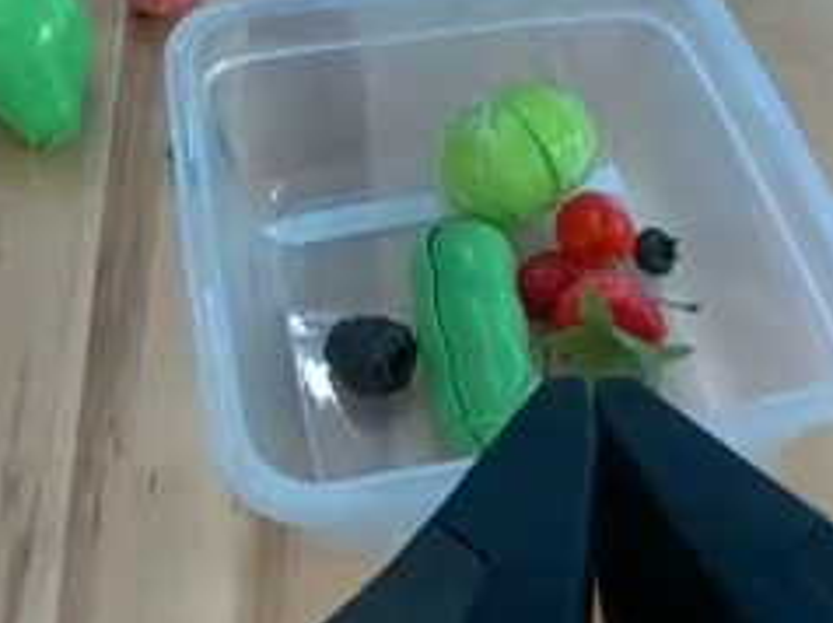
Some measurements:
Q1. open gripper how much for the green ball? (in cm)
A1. around 5.4 cm

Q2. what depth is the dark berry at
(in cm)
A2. around 32.4 cm

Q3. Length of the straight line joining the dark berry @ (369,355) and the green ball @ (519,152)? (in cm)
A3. around 8.1 cm

